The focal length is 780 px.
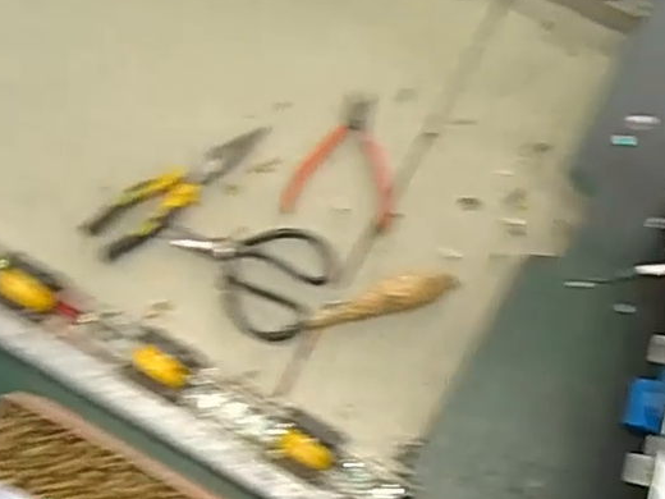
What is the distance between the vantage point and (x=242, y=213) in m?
0.772

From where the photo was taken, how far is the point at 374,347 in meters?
0.717

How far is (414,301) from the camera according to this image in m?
0.716

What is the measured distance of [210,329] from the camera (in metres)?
0.729

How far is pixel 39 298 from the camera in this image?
70.5 centimetres

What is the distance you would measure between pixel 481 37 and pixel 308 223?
282 millimetres

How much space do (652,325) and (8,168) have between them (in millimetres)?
669

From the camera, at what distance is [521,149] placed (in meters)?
0.773

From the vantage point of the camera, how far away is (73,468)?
0.600 m

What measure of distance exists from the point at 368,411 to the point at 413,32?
41.9 cm

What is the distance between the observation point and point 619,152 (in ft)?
2.261

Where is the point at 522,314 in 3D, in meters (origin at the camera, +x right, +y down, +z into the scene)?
(0.162, 0.056, 0.656)

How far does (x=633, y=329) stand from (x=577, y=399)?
0.078 m

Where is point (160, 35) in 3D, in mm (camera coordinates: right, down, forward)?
(-190, -238, 893)

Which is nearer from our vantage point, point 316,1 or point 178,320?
point 178,320

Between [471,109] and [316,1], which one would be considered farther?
[316,1]

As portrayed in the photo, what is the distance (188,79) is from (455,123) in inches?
12.45

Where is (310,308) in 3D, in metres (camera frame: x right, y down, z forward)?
(-0.020, 0.057, 0.730)

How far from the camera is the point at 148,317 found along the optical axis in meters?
0.733

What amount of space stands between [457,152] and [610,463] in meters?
0.331
